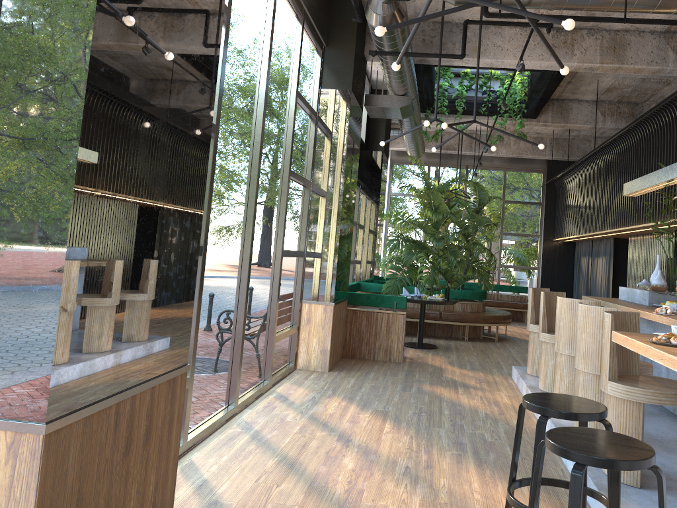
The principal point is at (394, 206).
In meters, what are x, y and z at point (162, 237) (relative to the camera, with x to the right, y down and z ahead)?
(-0.98, 0.13, 2.48)

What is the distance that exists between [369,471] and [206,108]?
2.45 m

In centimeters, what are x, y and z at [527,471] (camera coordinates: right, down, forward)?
(89, 177, 393)

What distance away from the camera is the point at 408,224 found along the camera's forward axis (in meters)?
11.7

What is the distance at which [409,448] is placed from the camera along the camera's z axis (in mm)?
4234

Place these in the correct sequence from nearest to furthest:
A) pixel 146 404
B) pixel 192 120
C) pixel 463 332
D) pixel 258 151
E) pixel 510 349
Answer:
pixel 146 404 < pixel 192 120 < pixel 258 151 < pixel 510 349 < pixel 463 332

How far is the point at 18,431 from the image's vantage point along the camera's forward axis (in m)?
1.80

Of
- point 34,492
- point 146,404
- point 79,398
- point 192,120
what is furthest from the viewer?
point 192,120

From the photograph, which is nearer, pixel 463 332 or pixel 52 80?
pixel 52 80

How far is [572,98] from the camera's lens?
35.1ft

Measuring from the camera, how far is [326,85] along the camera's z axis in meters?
6.96

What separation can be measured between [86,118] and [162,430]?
1455 millimetres

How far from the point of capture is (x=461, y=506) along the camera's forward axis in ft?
10.8

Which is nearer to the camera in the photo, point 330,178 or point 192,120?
point 192,120

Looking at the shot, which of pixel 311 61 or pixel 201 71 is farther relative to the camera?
pixel 311 61

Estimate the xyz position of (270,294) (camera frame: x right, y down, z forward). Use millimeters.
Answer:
(-1202, 846, 5709)

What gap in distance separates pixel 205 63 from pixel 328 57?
4339 millimetres

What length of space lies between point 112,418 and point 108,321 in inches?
15.0

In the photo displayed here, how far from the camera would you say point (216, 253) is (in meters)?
4.25

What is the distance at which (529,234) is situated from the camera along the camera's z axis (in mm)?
14700

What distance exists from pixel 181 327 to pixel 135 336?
16.4 inches

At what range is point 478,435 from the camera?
4665 millimetres

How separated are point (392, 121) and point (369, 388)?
8483 mm
